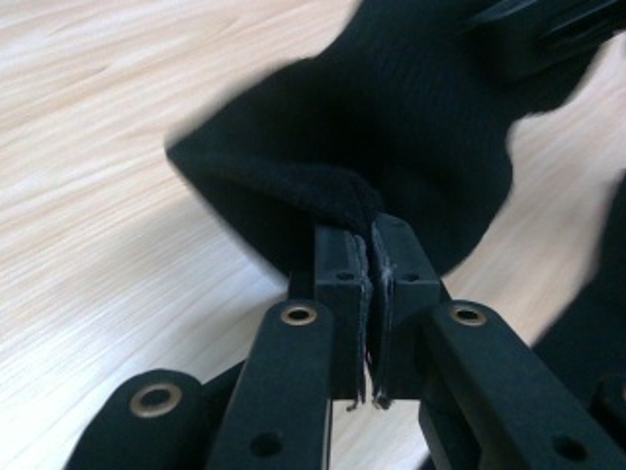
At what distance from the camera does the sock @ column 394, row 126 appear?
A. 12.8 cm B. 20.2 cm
A.
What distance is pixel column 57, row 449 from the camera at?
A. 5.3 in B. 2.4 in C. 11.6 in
A.
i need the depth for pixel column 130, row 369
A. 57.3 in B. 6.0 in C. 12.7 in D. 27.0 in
B.
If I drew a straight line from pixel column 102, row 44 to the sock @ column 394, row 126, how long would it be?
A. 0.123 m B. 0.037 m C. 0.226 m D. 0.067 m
C.
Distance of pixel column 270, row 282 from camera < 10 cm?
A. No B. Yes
A.
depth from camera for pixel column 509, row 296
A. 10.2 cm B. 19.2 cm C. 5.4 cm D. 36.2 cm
B.
